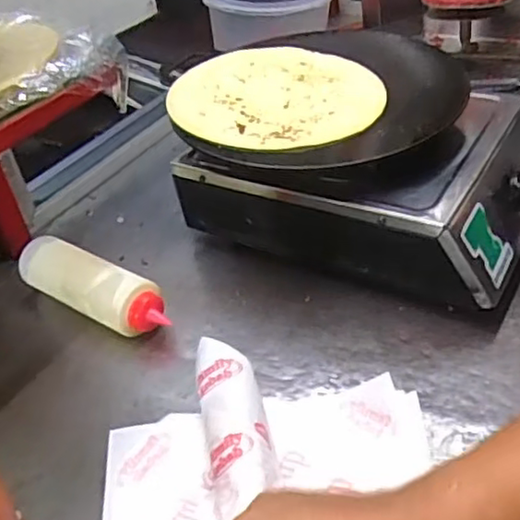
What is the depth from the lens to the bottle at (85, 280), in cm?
70.1
